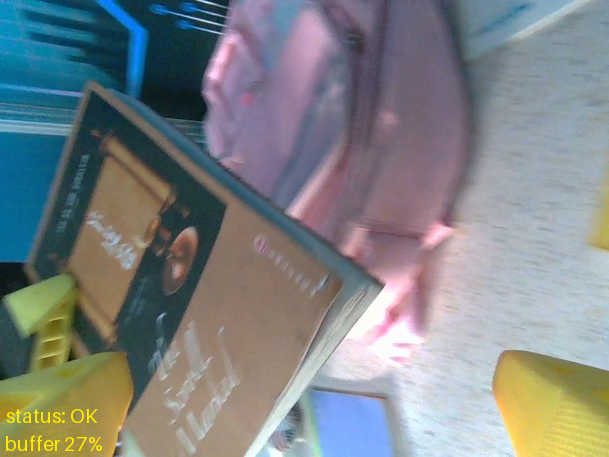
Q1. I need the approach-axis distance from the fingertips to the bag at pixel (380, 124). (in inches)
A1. roughly 5.9in

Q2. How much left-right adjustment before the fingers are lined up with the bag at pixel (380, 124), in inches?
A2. right 1.6in

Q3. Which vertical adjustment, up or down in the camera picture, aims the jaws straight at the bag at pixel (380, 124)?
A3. up

